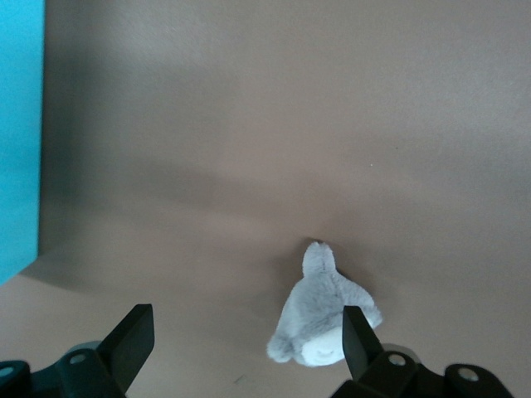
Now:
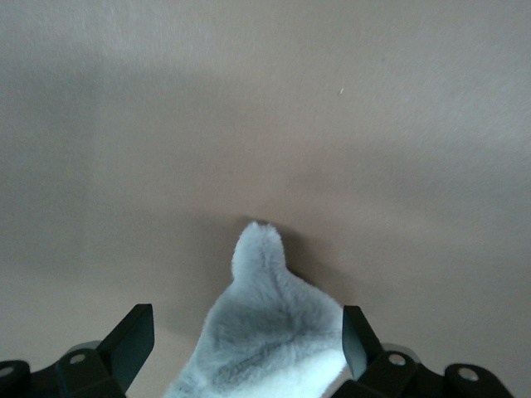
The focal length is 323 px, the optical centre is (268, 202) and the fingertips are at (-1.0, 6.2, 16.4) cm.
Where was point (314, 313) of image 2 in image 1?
[355, 297]
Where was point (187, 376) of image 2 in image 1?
[281, 331]
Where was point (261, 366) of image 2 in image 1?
[328, 325]
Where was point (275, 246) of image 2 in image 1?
[330, 257]
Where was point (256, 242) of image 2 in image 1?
[319, 255]
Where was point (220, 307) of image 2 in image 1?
[297, 294]
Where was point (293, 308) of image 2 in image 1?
[343, 294]
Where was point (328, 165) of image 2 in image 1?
[361, 207]
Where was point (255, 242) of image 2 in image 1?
[318, 255]
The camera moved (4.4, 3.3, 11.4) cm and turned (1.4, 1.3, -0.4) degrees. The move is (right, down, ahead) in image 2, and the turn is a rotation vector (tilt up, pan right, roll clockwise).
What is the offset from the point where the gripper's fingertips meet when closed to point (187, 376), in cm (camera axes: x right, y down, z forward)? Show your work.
Match in image 1: (281, 331)
Lens distortion: small
Without the rotation = (281, 331) rotated by (-1.4, -1.3, 0.4) degrees = (273, 340)
Shift in x = 273 - 187 = 86 px
Pixels from centre = 273 - 268 = 5 px
Depth = (focal length × move right - pixels from centre × move ahead) / shift = (323 × 4.4 - 5 × 11.4) / 86 = (1421.2 - 57) / 86 = 1364.2 / 86 = 15.9 cm
Right of the camera = (x - centre x) × depth / focal length = (187 - 268) × 15.9 / 323 = -4.0 cm
Down from the camera = (y - centre y) × depth / focal length = (376 - 202) × 15.9 / 323 = 8.6 cm
Offset = (right, down, depth) - fingertips = (-4.0, 8.6, 15.9) - (-1.0, 6.2, 16.4) = (-3.0, 2.4, -0.5) cm
Would the fingertips close on that exact spot? no
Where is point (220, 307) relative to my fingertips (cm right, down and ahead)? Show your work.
Match in image 1: (297, 294)
Lens distortion: small
Without the rotation = (297, 294) rotated by (-1.4, -1.3, 0.4) degrees = (289, 303)
Shift in x = 289 - 220 = 69 px
Pixels from centre = 289 - 268 = 21 px
Depth = (focal length × move right - pixels from centre × move ahead) / shift = (323 × 4.4 - 21 × 11.4) / 69 = (1421.2 - 239.4) / 69 = 1181.8 / 69 = 17.1 cm
Right of the camera = (x - centre x) × depth / focal length = (220 - 268) × 17.1 / 323 = -2.5 cm
Down from the camera = (y - centre y) × depth / focal length = (307 - 202) × 17.1 / 323 = 5.6 cm
Offset = (right, down, depth) - fingertips = (-2.5, 5.6, 17.1) - (-1.0, 6.2, 16.4) = (-1.5, -0.6, 0.7) cm
Would the fingertips close on that exact spot? maybe
